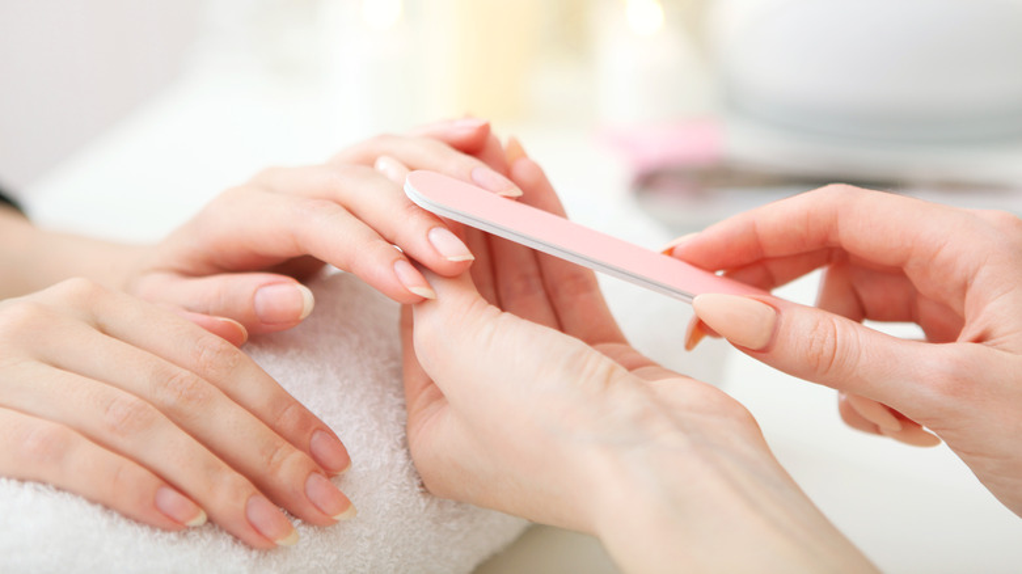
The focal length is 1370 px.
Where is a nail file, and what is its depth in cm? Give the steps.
Position in the image: (565, 239)
Edges: (405, 184), (764, 294)
Size in the image = √((764 − 405)² + (294 − 184)²) = 375 px
True size ≈ 9.5 cm
Depth = focal length × true size ÷ size in the image = 1370 × 9.5 ÷ 375 = 34.7 cm
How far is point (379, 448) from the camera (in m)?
0.36
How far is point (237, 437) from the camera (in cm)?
33.0
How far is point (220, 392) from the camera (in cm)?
33.7
